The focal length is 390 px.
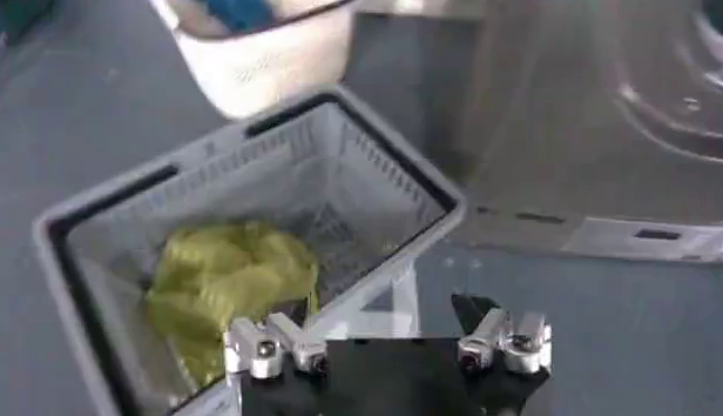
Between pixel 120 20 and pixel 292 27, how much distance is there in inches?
29.09

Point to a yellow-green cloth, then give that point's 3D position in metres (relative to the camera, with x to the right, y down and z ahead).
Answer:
[231, 282], at (-0.180, 0.103, 0.538)

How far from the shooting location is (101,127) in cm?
89.2

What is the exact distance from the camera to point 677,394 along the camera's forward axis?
0.59m

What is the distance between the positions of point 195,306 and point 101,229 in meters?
0.16

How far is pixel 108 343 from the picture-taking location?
0.39 metres

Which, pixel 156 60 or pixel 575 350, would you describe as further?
pixel 156 60

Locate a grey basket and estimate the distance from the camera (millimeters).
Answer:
[431, 206], 534 millimeters

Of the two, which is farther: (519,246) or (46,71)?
(46,71)

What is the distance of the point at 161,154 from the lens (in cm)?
84.3

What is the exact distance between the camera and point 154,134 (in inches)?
34.71

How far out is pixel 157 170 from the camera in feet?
1.74

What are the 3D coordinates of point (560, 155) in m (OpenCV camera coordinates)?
(0.287, -0.075, 0.553)

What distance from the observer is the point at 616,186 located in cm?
58.9

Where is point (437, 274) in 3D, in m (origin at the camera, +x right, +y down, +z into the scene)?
(0.139, 0.121, 0.705)

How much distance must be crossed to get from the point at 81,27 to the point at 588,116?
4.464ft

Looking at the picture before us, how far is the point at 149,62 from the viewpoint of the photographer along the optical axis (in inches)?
41.05

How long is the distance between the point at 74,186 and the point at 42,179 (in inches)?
2.89
